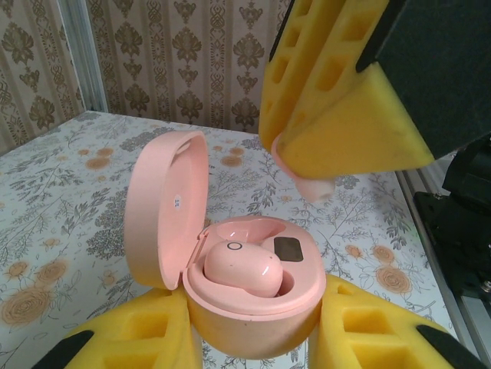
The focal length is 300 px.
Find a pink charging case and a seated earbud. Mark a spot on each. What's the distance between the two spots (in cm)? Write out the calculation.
Pink charging case: pixel (167, 244), depth ≈ 7.8 cm
Seated earbud: pixel (244, 265), depth ≈ 7.5 cm
Offset in the image plane ≈ 2.1 cm
Depth offset = 7.8 - 7.5 = 0.3 cm
Total distance = √(offset in the image plane² + depth offset²) = √(2.1² + 0.3²) = 2.1 cm
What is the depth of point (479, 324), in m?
0.311
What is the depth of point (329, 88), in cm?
8.2
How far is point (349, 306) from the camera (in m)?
0.070
